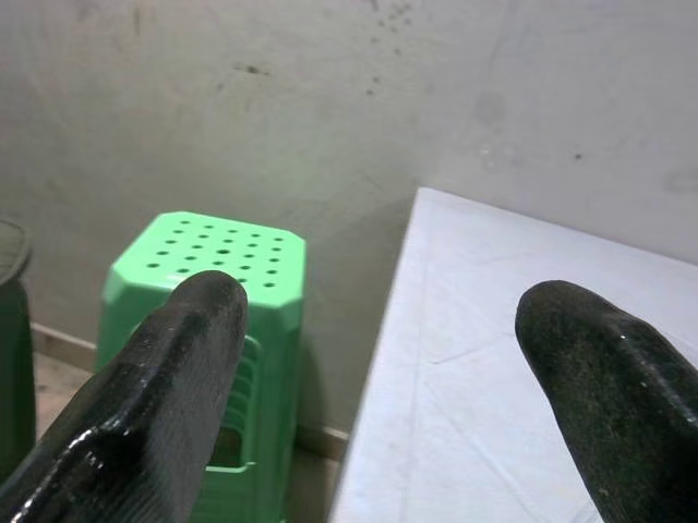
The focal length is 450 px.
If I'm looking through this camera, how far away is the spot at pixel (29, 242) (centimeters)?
It's 62.7 centimeters away.
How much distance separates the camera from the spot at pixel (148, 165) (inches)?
Maybe 34.5 inches.
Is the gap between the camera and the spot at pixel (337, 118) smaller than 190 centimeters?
yes
